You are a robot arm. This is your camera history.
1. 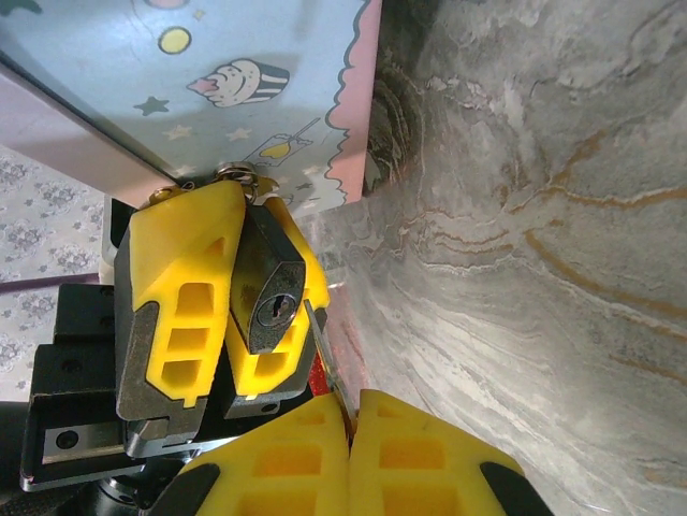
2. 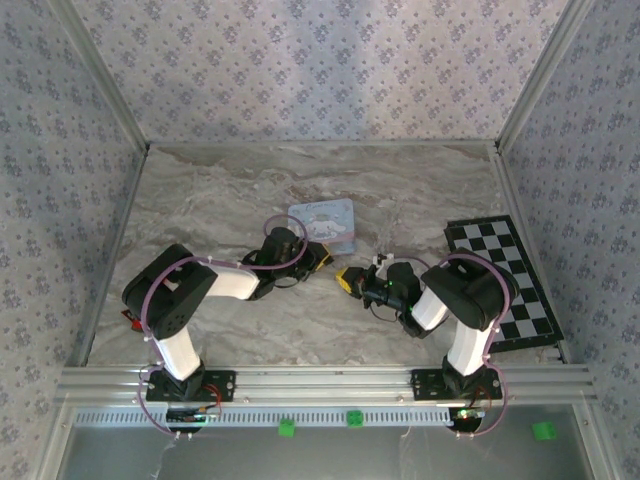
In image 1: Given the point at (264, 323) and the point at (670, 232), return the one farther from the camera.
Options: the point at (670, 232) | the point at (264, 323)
the point at (264, 323)
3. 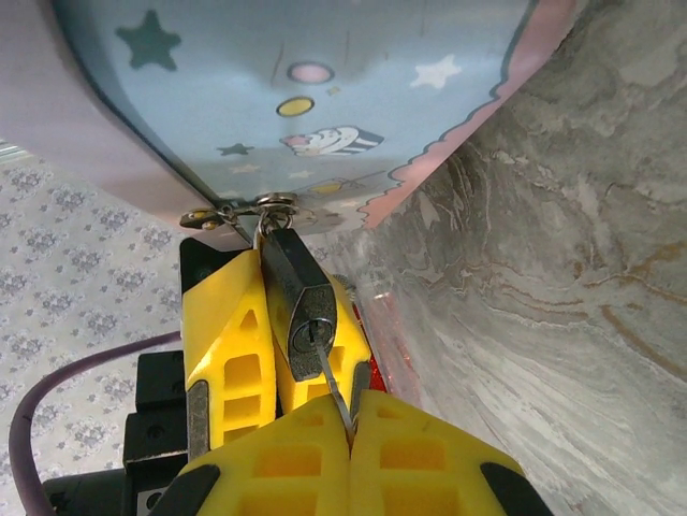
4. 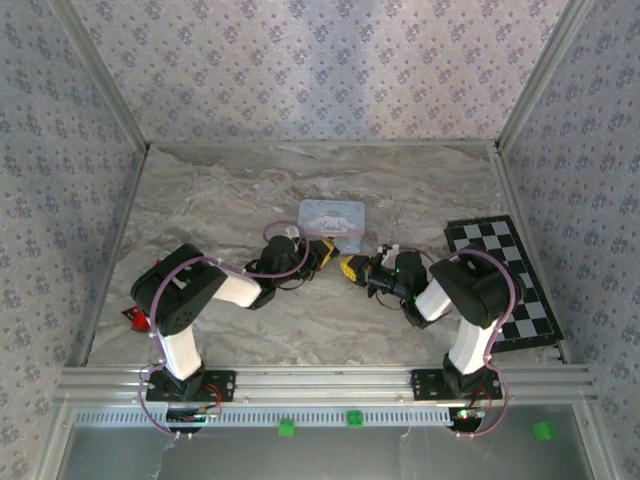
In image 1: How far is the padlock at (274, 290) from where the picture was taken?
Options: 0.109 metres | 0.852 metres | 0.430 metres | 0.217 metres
0.109 metres
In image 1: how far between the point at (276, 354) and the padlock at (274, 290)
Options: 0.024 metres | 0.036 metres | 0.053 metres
0.036 metres
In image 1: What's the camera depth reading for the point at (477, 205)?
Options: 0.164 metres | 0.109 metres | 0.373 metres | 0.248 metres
0.109 metres
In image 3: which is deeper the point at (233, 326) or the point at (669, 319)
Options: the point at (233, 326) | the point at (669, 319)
the point at (233, 326)
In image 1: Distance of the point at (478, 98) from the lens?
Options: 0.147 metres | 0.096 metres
0.096 metres
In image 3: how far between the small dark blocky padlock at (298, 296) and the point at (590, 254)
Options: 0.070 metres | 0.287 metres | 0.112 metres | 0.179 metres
0.070 metres
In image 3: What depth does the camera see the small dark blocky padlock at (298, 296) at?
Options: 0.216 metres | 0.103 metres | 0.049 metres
0.103 metres
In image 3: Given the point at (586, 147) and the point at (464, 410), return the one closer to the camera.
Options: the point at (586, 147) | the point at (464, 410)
the point at (586, 147)
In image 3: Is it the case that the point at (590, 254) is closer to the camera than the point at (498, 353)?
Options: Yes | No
Yes
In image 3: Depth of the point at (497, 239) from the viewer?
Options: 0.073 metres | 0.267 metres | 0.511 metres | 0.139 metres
0.139 metres
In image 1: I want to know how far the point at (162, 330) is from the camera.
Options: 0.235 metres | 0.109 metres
0.109 metres
